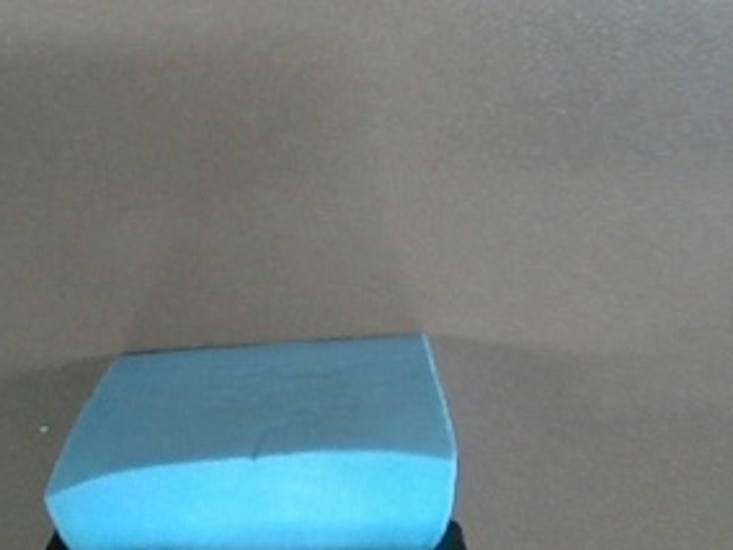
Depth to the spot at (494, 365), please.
Around 7.8 in.
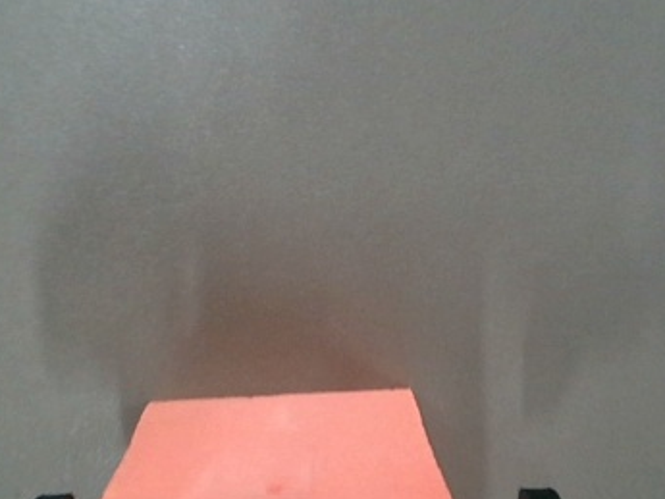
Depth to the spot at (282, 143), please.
Around 6.5 in.
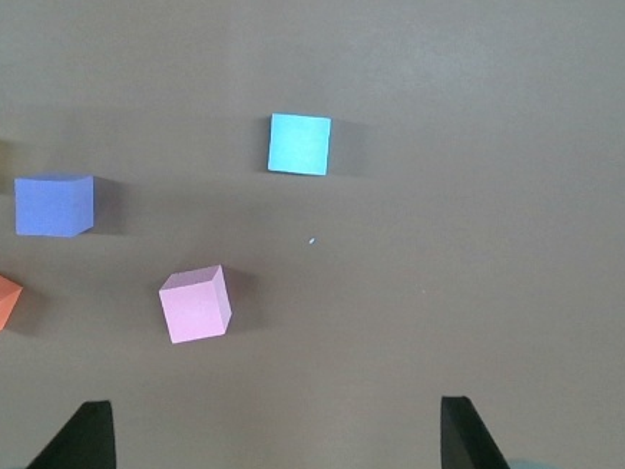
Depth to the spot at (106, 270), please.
Around 26.0 in.
